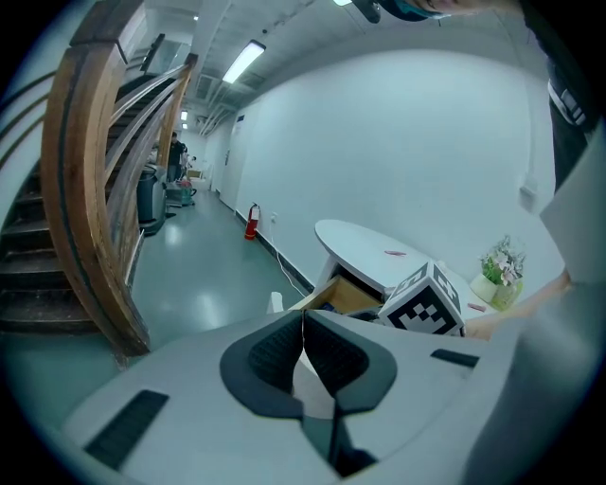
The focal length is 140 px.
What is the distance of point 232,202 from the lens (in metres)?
2.695

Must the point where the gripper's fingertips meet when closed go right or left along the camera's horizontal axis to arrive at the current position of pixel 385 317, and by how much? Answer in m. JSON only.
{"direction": "right", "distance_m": 0.081}

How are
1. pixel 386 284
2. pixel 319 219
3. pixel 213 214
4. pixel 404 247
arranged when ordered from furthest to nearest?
pixel 213 214 → pixel 319 219 → pixel 404 247 → pixel 386 284

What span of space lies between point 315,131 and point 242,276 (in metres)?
1.504

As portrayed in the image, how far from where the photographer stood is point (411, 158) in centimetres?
64.7

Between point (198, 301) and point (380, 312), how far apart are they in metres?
1.154

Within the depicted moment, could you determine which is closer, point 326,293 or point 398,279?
point 398,279

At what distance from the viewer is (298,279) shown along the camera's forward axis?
1.408 meters

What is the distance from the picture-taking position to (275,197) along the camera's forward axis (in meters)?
1.637

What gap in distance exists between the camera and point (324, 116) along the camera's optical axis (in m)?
1.057

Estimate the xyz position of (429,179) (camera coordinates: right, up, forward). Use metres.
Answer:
(0.692, 0.320, 0.593)

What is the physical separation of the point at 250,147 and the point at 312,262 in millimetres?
2140

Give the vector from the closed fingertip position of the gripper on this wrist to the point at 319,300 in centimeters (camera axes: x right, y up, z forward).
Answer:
(4.6, -13.0, 29.4)

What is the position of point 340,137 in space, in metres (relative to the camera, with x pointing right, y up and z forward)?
(0.306, 0.792, 0.975)

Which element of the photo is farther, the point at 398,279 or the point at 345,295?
the point at 345,295

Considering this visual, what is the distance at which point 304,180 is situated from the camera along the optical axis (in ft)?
4.202

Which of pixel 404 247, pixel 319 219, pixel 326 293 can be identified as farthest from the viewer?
pixel 319 219

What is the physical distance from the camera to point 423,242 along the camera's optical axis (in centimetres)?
64.3

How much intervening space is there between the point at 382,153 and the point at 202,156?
6379 millimetres

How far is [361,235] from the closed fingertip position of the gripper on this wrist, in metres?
0.488

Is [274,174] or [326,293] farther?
[274,174]

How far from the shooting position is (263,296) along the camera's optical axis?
1.111 m

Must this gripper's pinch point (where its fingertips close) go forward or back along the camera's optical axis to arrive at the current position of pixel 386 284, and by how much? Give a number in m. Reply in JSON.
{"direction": "forward", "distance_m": 0.135}

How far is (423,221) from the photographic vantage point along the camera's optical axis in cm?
63.9

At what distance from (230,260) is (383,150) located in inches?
63.81

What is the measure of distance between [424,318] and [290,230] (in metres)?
1.392

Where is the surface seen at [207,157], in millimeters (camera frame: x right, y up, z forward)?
(-3577, 3108, 4524)
